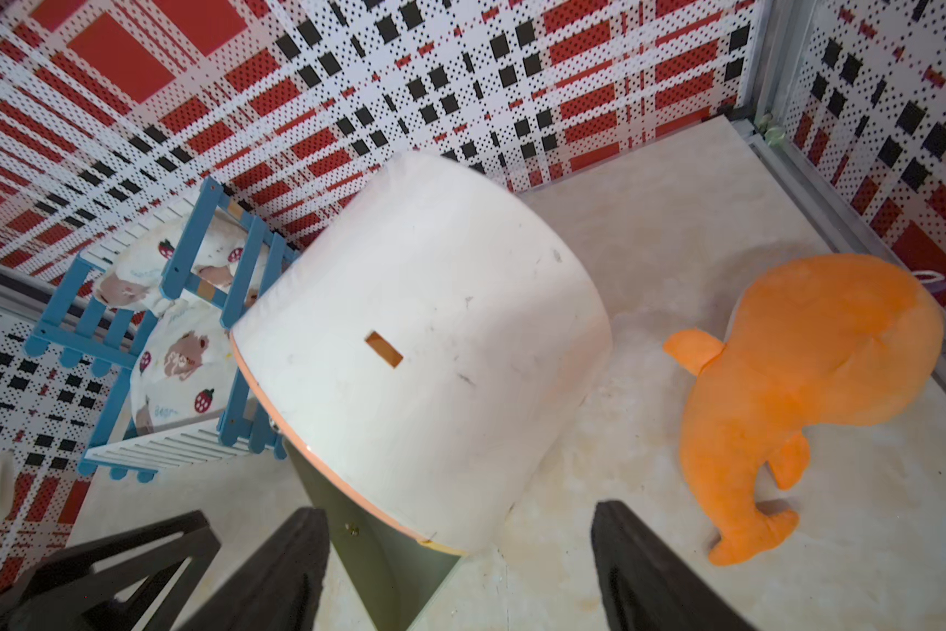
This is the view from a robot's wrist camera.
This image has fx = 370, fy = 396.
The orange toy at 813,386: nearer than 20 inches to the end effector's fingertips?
yes

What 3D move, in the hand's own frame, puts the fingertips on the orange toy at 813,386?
right by 9.4 inches, down by 2.3 inches, forward by 5.6 inches

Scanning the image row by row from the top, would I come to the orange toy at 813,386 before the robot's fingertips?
yes

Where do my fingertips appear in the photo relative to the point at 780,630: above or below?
above

